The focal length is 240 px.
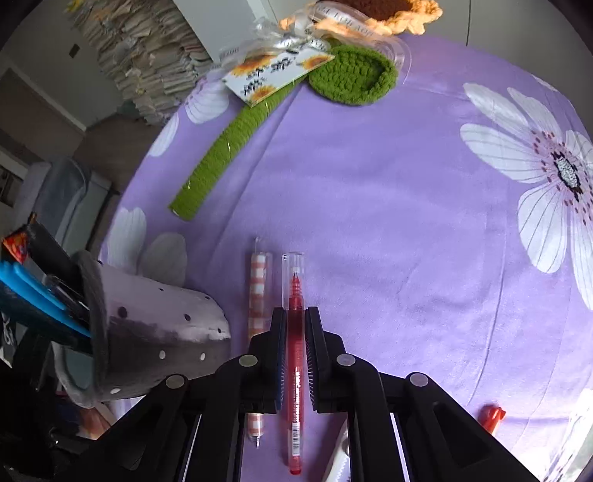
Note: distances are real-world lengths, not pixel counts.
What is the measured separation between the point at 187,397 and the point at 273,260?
10.5 cm

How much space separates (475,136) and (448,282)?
0.428 feet

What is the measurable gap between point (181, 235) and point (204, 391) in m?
0.148

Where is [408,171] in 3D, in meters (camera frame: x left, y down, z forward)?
(-0.079, -0.050, 0.151)

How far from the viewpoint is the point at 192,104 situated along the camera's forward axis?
0.261 metres

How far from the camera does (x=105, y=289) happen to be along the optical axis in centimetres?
6.9

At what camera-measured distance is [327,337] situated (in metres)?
0.091

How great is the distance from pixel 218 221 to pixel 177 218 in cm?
4.7

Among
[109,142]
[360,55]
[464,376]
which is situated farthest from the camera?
[109,142]

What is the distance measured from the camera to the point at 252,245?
16.2 centimetres

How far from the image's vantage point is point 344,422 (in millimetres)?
104

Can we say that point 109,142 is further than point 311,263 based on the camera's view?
Yes

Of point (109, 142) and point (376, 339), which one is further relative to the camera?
point (109, 142)

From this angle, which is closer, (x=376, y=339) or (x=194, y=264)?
(x=376, y=339)

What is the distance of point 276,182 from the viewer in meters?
0.175

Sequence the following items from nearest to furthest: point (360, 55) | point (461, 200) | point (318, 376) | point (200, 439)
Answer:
point (200, 439) < point (318, 376) < point (461, 200) < point (360, 55)

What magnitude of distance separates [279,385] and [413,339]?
0.086m

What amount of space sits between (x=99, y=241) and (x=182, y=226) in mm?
1336

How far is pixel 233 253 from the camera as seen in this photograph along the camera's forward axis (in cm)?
16.4

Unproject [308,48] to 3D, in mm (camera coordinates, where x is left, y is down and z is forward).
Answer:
(-13, -194, 182)

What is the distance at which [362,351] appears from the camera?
0.121 meters

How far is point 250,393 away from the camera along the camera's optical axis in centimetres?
6.4

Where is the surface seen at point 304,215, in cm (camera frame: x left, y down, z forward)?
(-0.5, -1.7, 16.0)
